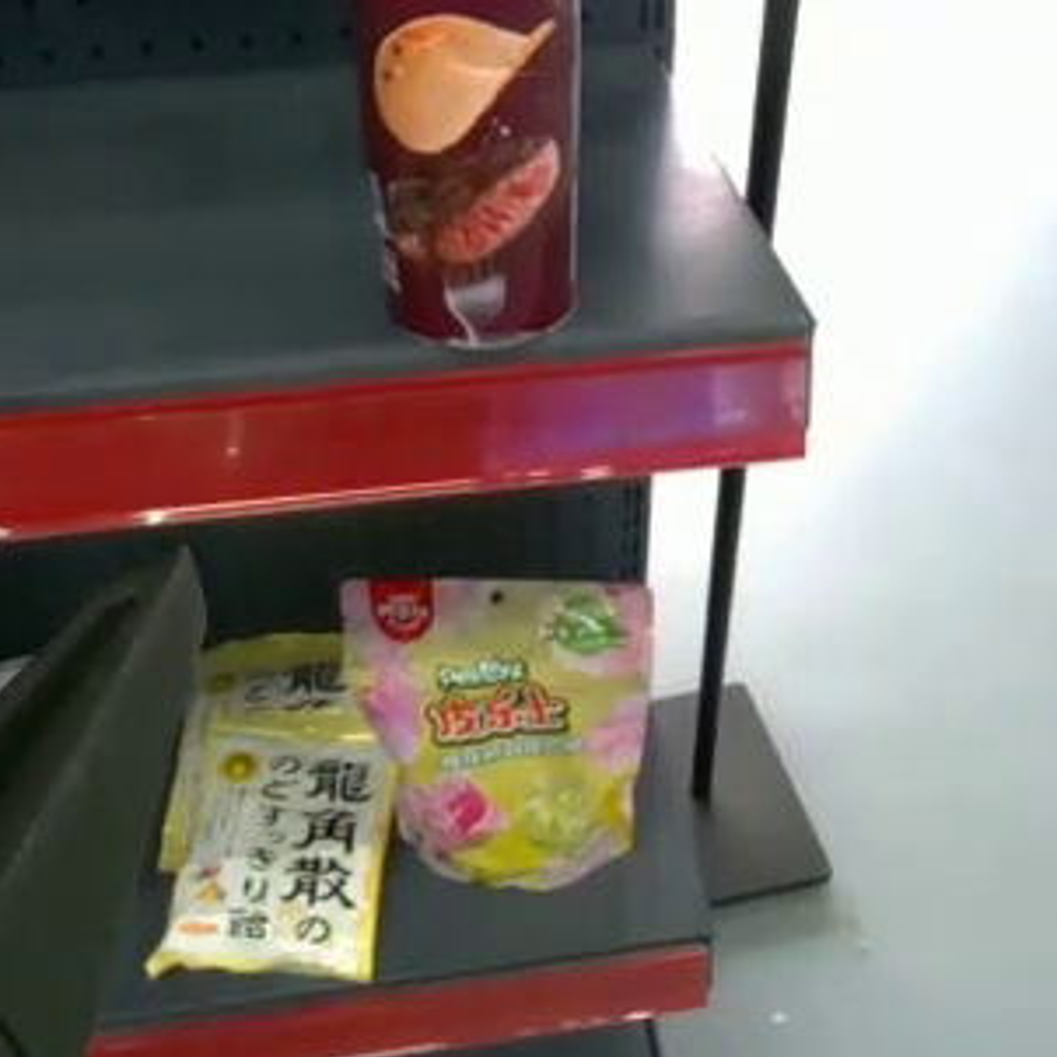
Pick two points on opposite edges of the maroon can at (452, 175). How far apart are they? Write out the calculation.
Actual span ≈ 6.3 cm
Endpoints: (372, 175), (575, 175)
Apparent span = 575 - 372 = 203 px
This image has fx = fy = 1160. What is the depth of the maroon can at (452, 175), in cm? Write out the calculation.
Distance from the camera = focal length · actual span / apparent span = 1160 · 6.3 / 203 = 36.0 cm
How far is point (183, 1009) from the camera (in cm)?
68.0
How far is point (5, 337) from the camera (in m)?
0.396
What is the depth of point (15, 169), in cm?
50.9
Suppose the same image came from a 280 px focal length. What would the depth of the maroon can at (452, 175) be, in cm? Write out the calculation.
Distance from the camera = focal length · actual span / apparent span = 280 · 6.3 / 203 = 8.7 cm
